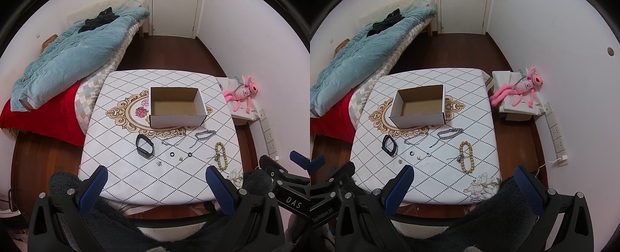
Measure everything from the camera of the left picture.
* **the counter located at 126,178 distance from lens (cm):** 31.5
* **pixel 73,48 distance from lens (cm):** 38.2
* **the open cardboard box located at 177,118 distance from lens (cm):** 34.3
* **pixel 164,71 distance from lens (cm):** 52.1
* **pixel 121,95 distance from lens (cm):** 44.9
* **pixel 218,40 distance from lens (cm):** 104.5
